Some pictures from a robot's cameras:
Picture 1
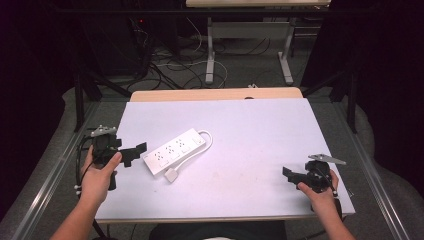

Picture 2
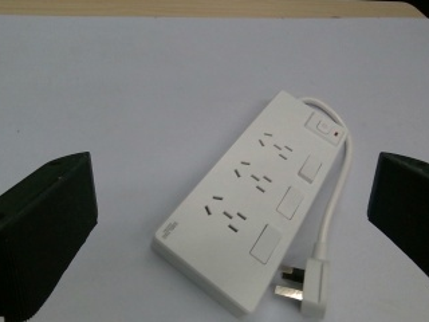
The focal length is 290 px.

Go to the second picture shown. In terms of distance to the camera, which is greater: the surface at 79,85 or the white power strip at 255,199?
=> The surface at 79,85 lies farther out.
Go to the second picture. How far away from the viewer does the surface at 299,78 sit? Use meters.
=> The depth is 0.378 metres.
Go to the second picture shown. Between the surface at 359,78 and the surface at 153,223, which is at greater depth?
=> It would be the surface at 359,78.
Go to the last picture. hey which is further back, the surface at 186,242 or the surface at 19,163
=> The surface at 19,163 is further.
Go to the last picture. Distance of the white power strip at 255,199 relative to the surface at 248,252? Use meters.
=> Around 0.045 metres, point to point.
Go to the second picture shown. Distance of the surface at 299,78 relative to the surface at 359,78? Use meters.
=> About 0.097 metres.
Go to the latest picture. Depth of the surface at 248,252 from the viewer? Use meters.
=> It's about 0.213 metres away.
